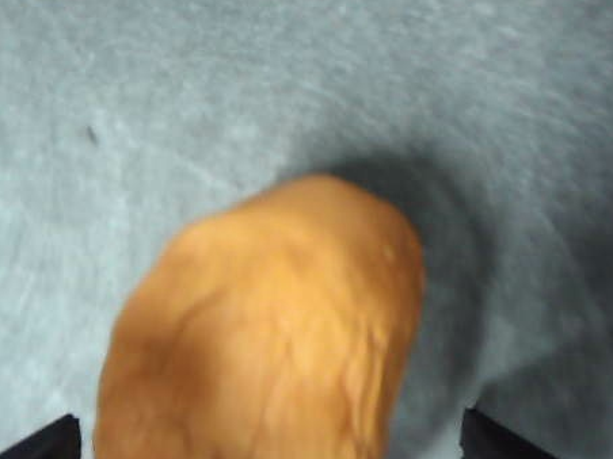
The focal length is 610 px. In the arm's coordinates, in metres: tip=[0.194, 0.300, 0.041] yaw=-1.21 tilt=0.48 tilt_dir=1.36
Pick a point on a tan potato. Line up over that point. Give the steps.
Tan potato: at (254, 368)
Spot straight below the gripper: (274, 433)
Error right in the image ≈ 0.009 m (as if seen from straight overhead; perspective puts the point's pixel left of the landing spot)
Error up in the image ≈ 0.021 m
Image right, in the arm's axes = (cos(yaw), sin(yaw)) = (cos(-1.21), sin(-1.21)) = (0.353, -0.936)
Image up, in the arm's axes = (-sin(yaw), cos(yaw)) = (0.936, 0.353)
Move = error right × image right + error up × image up = 0.009 × (0.353, -0.936) + 0.021 × (0.936, 0.353) = (0.023, -0.001) m
Target = tip + move = (0.194, 0.300) + (0.023, -0.001) = (0.217, 0.299) m
Distance to move = √(0.023² + (-0.001)²) = 0.023 m
Lined up already (within 0.02 m)? 0.023 ≥ 0.02, so no
